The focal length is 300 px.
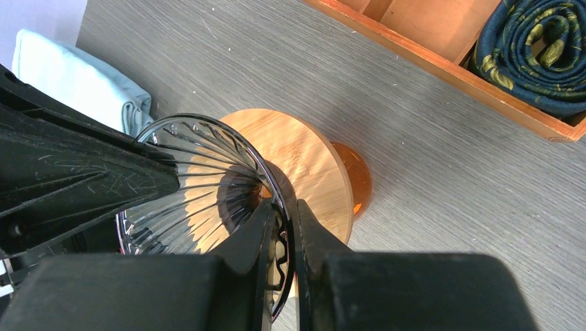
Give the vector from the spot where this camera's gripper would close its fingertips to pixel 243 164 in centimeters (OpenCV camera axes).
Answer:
(-2.4, -2.1, 2.5)

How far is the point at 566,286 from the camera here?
0.23 metres

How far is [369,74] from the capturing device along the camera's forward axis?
283mm

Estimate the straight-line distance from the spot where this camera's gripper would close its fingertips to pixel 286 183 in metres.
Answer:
0.02

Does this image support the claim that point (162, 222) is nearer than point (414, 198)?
Yes

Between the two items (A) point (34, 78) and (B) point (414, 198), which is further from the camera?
(A) point (34, 78)

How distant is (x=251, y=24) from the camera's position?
0.34 m

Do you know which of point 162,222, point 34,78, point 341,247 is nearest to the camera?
point 341,247

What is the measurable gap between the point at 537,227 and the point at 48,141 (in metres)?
0.32

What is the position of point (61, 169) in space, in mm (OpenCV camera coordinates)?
(-99, 0, 129)

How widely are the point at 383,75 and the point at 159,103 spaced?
11.82 inches

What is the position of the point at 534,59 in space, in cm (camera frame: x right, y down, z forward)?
(16.4, -7.4, 19.8)

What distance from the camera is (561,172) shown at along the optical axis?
0.23 m

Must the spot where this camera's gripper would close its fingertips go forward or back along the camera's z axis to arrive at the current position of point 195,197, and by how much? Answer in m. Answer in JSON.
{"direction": "forward", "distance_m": 0.034}

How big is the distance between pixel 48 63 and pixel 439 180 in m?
0.53

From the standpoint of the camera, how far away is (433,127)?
0.863ft

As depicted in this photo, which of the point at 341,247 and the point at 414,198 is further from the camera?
the point at 414,198

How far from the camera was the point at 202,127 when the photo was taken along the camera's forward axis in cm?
14.2

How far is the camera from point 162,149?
158 millimetres

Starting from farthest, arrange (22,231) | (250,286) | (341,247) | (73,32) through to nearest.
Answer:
(73,32), (22,231), (341,247), (250,286)

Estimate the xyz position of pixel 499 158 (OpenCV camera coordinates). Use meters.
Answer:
(0.173, -0.009, 0.243)

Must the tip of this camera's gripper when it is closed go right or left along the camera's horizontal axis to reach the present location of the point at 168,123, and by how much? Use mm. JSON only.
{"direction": "left", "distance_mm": 56}

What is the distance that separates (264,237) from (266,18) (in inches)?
11.79

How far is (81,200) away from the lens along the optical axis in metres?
0.14

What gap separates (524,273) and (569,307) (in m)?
0.04

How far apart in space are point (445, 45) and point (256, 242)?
24.9cm

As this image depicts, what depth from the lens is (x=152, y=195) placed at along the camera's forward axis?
0.16 m
